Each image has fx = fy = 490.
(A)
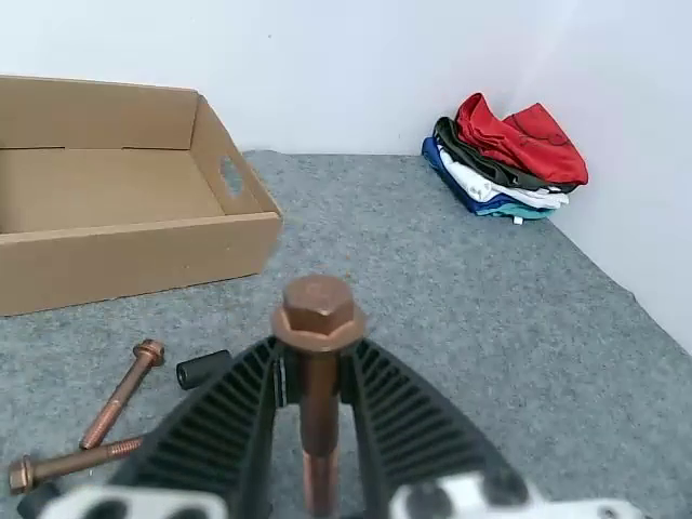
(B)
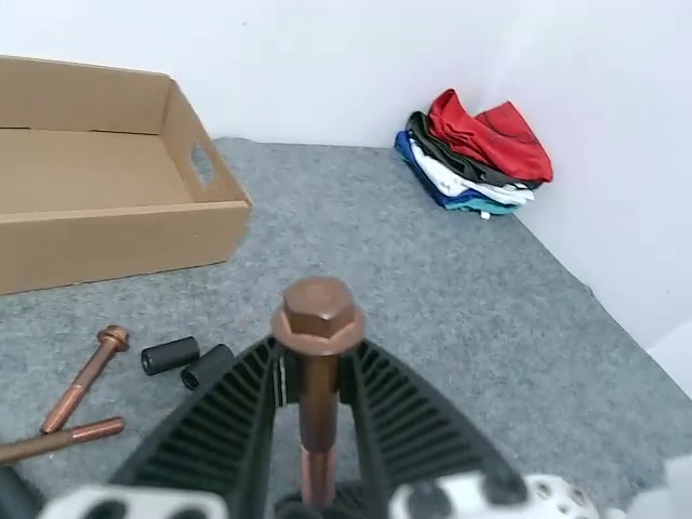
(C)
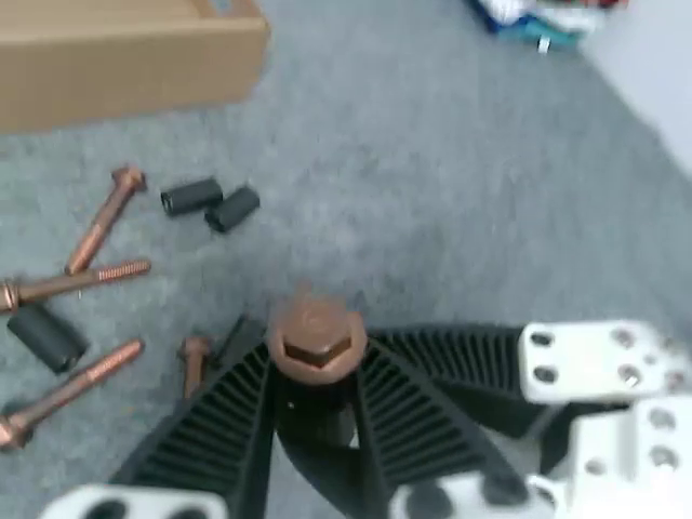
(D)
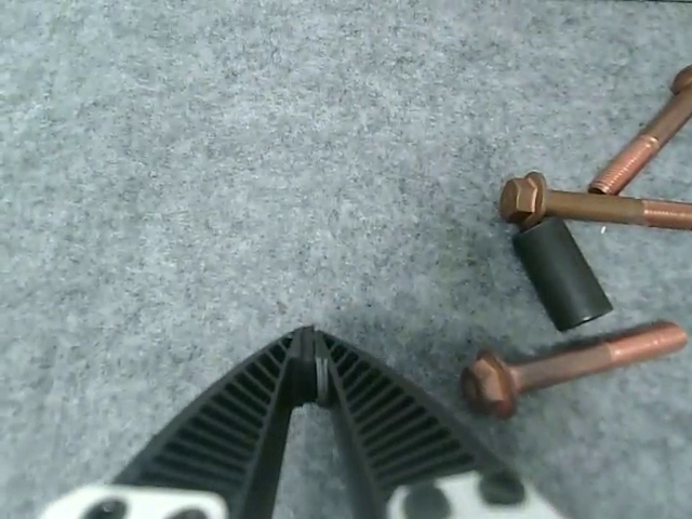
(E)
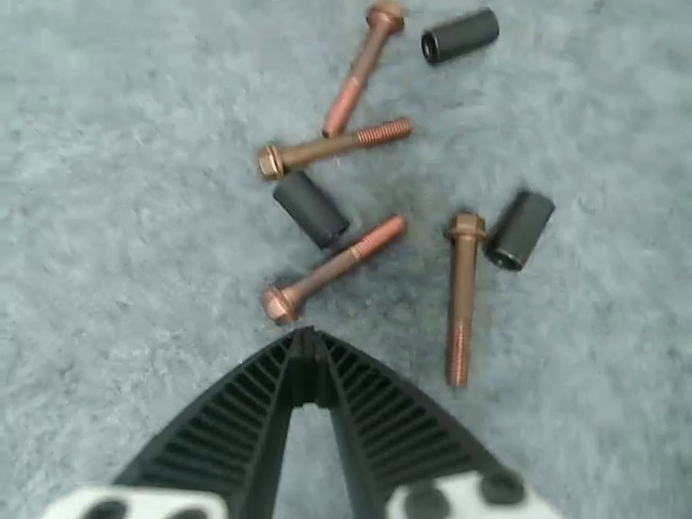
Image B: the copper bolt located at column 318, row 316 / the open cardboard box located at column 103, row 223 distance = 10.1 inches
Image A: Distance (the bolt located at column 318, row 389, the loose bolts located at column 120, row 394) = 8.8 inches
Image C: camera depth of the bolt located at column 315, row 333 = 4.3 inches
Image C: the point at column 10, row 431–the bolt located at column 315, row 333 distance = 7.1 inches
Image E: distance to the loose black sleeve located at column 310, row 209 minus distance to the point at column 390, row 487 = 5.3 inches
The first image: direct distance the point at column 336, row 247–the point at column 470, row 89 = 13.6 inches
